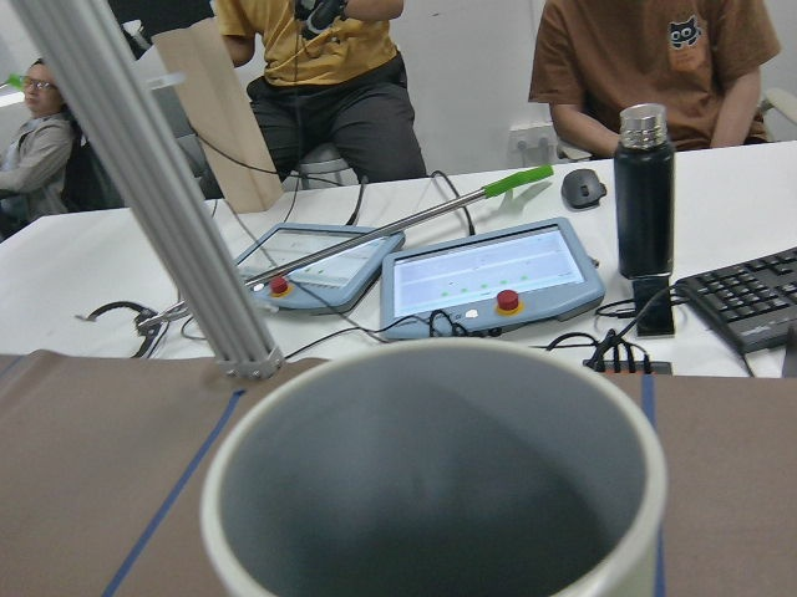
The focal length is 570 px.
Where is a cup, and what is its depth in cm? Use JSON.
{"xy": [436, 467], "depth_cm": 16.2}
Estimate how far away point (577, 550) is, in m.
0.148
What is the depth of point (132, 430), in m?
0.609
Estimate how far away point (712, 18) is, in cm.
129.2
